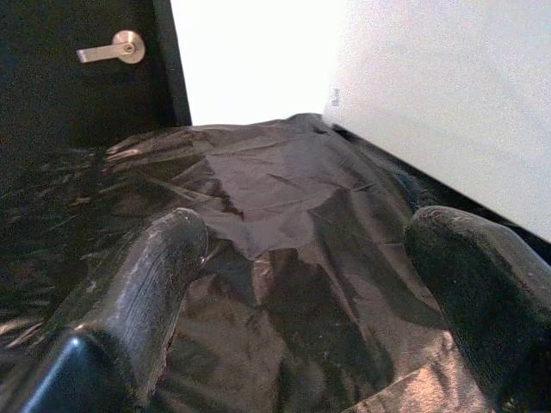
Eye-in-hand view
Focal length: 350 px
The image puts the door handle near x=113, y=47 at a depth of 27.4 inches.
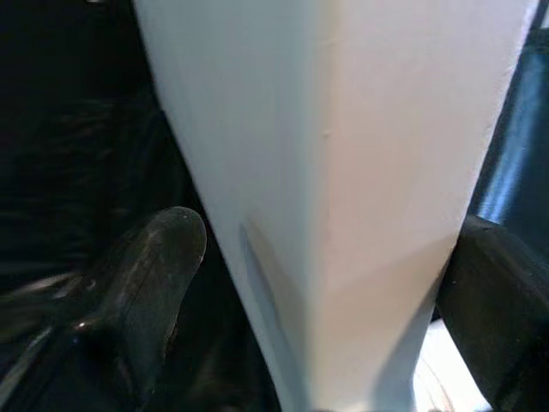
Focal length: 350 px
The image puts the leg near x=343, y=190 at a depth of 2.4 inches.
